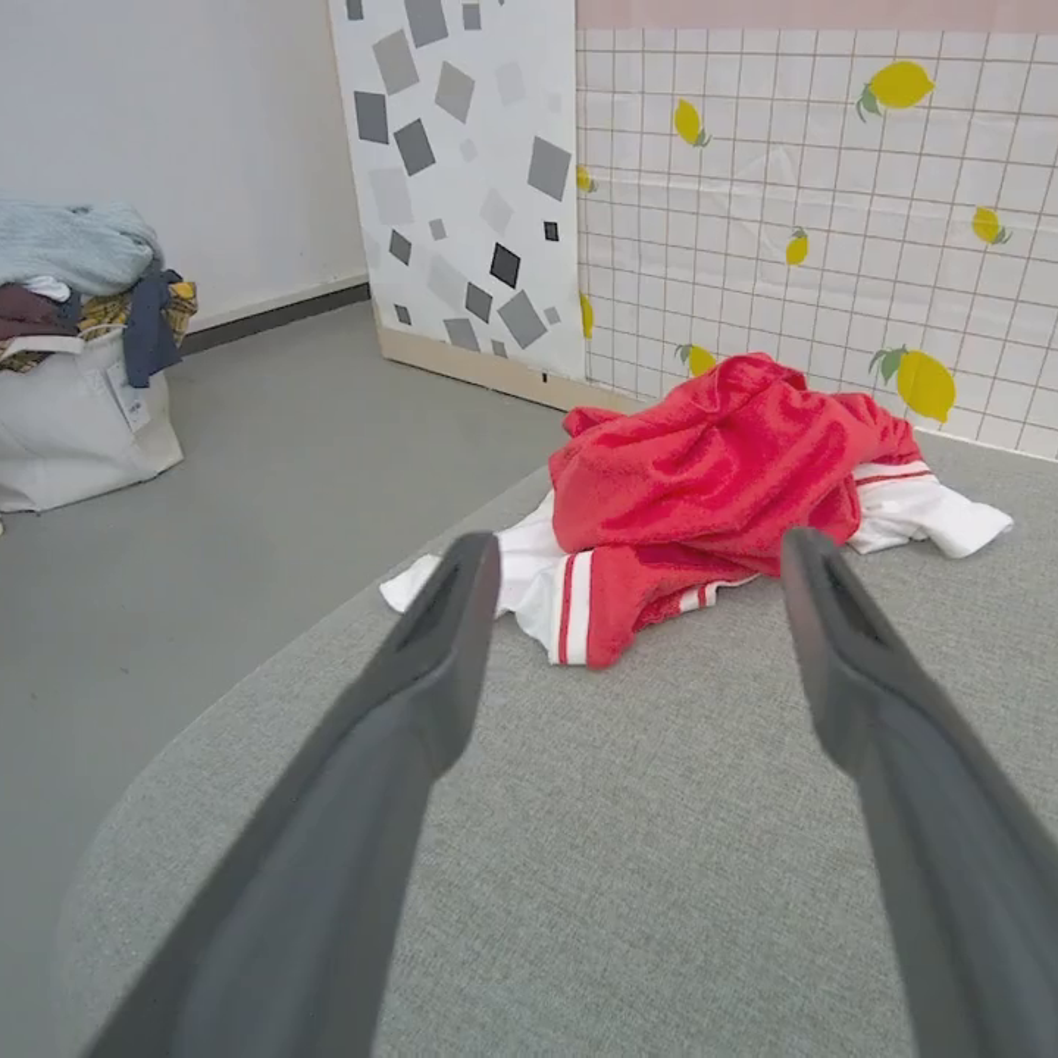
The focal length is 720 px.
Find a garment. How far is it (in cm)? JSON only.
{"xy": [703, 487], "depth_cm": 32.2}
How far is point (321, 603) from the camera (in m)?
0.935
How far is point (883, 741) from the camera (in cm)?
7.6
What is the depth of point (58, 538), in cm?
106.4
